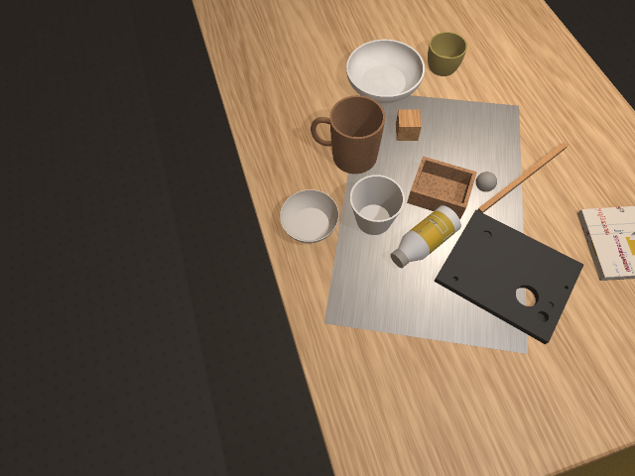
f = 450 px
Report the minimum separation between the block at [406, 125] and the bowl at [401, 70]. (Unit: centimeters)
about 3.2 cm
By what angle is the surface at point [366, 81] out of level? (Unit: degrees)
about 2°
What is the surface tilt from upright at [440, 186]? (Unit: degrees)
about 90°
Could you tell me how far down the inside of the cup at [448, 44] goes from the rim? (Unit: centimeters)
about 5.2 cm
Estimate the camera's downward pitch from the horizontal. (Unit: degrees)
about 64°
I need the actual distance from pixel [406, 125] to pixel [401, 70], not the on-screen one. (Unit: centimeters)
about 17.7 cm
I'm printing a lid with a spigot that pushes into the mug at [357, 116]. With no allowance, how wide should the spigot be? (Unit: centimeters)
about 8.6 cm
